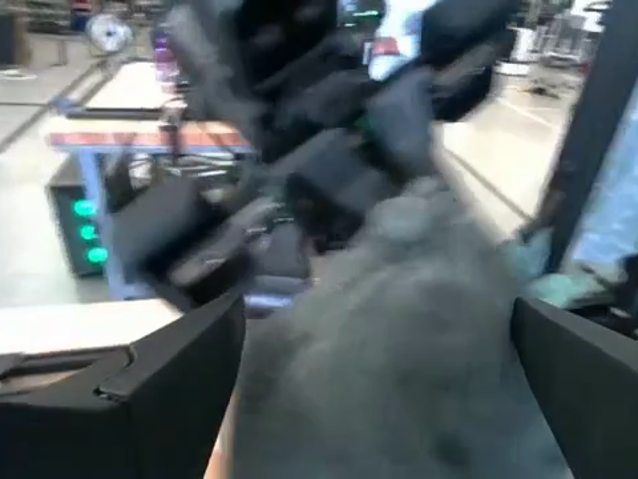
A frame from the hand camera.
Seen from the camera, the spot at pixel (15, 362) lies at a depth of 56 cm.
The camera's distance to the spot at pixel (411, 399) comes out to 10 cm.
Between the spot at pixel (283, 153) and the spot at pixel (580, 342), the greater distance from the camera belongs to the spot at pixel (283, 153).
